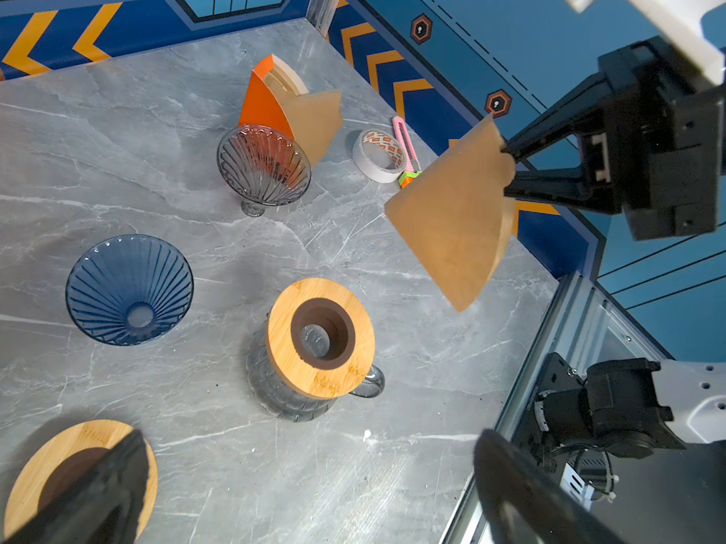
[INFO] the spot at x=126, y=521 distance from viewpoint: 77 millimetres.
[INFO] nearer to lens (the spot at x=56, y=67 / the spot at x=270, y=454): The spot at x=270, y=454.
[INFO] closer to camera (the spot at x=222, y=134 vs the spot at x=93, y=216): The spot at x=93, y=216.
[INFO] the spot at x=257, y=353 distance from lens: 347 millimetres.
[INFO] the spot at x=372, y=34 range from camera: 701 millimetres.
